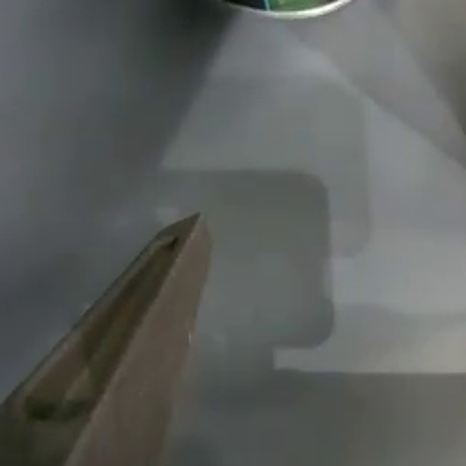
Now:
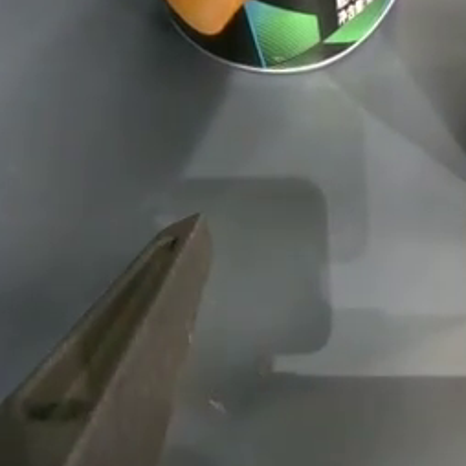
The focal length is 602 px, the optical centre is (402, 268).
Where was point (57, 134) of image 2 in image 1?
[64, 71]
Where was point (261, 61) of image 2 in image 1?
[265, 3]
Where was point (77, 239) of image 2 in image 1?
[83, 172]
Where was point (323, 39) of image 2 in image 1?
out of view
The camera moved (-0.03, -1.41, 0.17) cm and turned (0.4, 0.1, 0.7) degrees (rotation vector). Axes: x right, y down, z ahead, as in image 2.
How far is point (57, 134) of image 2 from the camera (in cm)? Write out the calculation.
Same point in image 1: (64, 71)
Lens distortion: too large to triangulate
Depth ≈ 14.7 cm
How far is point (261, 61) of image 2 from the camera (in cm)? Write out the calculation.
Same point in image 1: (265, 3)
Lens distortion: small
Corrected for the turn = (265, 3) rotated by (-0.4, -0.1, -0.7) degrees = (261, 10)
Parallax in y = 10 - 61 = -51 px
Pixels from centre = 10 - 268 = -258 px
Depth = (focal length × move down - pixels from centre × move ahead) / parallax = (602 × (-1.41) - (-258) × 0.17) / (-51) = (-848.82 - (-43.86)) / (-51) = -804.96 / (-51) = 15.8 cm
